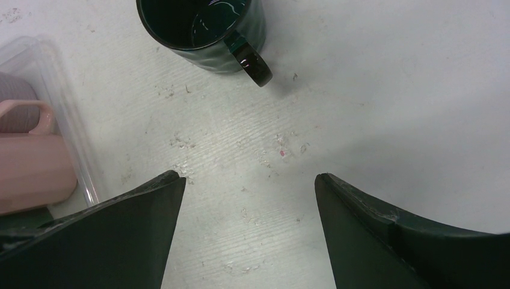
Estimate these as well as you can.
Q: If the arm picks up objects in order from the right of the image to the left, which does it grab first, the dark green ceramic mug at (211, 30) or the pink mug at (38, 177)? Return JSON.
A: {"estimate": "the dark green ceramic mug"}
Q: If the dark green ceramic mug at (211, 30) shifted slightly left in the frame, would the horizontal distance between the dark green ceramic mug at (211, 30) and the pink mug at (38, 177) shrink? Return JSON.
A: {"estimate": "yes"}
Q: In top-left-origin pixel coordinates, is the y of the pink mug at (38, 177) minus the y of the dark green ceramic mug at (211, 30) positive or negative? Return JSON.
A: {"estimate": "positive"}
